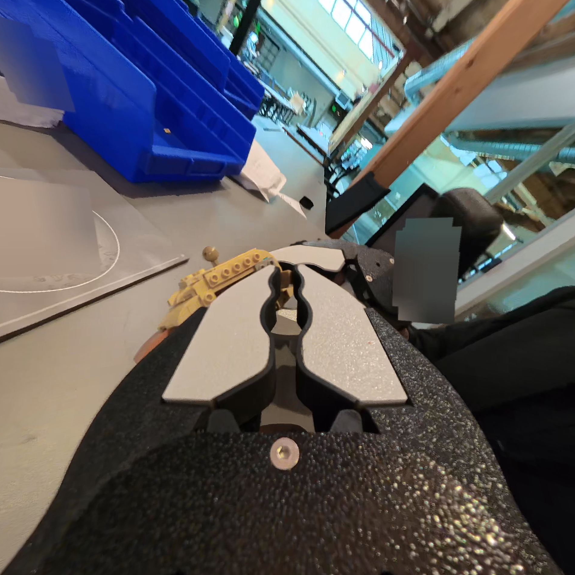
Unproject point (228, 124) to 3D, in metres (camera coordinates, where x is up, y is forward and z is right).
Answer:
(0.263, 0.393, -0.096)

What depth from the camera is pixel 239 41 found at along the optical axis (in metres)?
1.144

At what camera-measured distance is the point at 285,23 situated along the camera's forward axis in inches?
182.80

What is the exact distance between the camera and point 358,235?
466.9 centimetres

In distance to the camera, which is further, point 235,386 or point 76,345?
point 76,345

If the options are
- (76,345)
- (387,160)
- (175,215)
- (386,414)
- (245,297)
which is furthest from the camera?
(387,160)

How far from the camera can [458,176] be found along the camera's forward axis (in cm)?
410.3

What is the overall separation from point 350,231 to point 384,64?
11.623 feet

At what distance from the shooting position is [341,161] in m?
4.639

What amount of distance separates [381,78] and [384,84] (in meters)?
0.454

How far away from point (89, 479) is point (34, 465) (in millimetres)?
97

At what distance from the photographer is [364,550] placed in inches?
1.49

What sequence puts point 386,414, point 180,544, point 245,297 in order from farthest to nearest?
point 245,297 > point 386,414 > point 180,544

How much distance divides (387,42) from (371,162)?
4.989 meters

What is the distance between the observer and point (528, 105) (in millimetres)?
2762

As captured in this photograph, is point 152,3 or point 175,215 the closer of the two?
point 175,215

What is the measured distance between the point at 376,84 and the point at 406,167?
4.924 metres

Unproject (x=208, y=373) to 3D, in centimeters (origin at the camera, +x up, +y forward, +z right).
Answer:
(-2.5, 6.9, -2.2)

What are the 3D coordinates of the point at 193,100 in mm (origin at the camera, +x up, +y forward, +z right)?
(303, 394, -153)

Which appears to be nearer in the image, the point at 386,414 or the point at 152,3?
the point at 386,414

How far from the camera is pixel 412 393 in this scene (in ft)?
0.211

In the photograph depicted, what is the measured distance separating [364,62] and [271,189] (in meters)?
6.261

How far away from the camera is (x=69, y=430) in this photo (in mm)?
117
